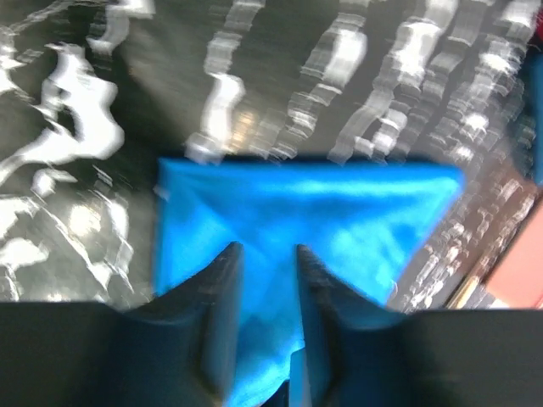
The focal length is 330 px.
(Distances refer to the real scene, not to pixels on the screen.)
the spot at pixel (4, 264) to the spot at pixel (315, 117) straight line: 15.8 centimetres
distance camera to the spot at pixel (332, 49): 16.5 centimetres
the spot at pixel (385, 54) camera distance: 18.7 centimetres
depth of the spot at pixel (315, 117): 18.2 centimetres
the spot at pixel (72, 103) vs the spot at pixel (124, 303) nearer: the spot at pixel (72, 103)
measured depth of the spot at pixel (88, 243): 14.6 centimetres
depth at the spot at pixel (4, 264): 13.1 centimetres
